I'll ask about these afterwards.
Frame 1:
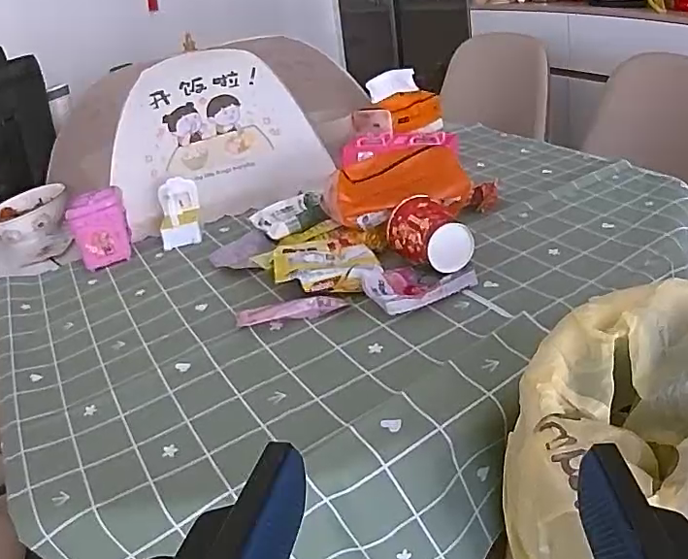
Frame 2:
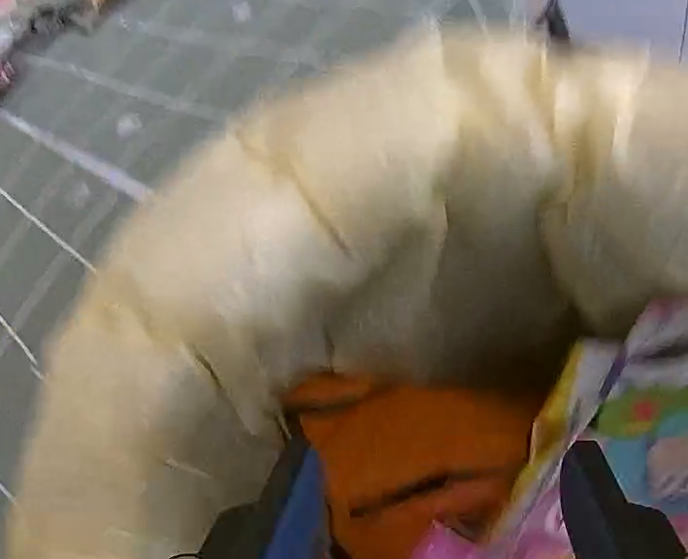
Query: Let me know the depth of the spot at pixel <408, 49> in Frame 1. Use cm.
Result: In camera coordinates, the spot at pixel <408, 49> in Frame 1 has a depth of 221.0 cm.
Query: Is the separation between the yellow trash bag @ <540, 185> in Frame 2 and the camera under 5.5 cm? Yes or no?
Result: No
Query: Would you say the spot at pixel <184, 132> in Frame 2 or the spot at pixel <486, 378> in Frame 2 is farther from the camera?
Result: Between the spot at pixel <184, 132> in Frame 2 and the spot at pixel <486, 378> in Frame 2, the one lying at greater depth is the spot at pixel <184, 132> in Frame 2.
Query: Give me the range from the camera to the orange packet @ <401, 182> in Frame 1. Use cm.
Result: The orange packet @ <401, 182> in Frame 1 appears at a camera distance of 64.5 cm.
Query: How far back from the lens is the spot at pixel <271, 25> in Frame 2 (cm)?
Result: The z-distance from the camera to the spot at pixel <271, 25> in Frame 2 is 31.2 cm.
